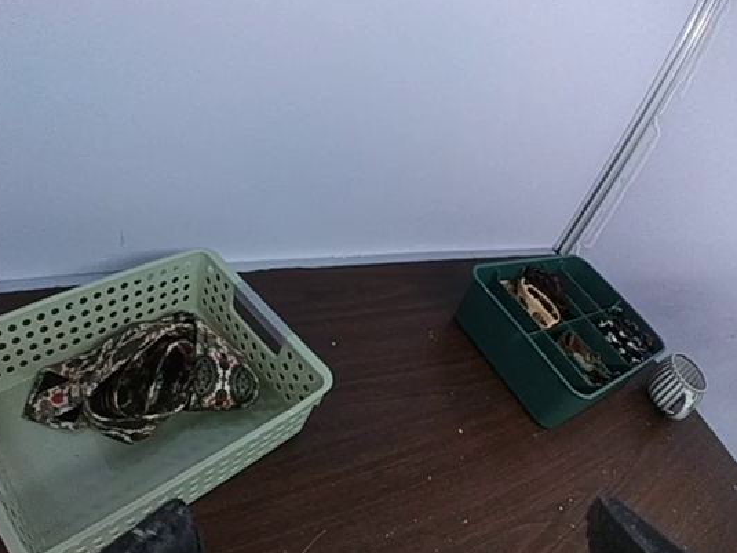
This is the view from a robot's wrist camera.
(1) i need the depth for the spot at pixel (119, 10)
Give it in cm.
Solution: 34.5cm
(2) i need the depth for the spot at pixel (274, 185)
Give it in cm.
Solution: 56.4cm
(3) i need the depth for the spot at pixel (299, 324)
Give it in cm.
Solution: 54.3cm
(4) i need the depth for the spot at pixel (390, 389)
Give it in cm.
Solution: 51.3cm
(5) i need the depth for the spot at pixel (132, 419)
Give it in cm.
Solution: 35.1cm
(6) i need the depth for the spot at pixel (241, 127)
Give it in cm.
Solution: 49.3cm
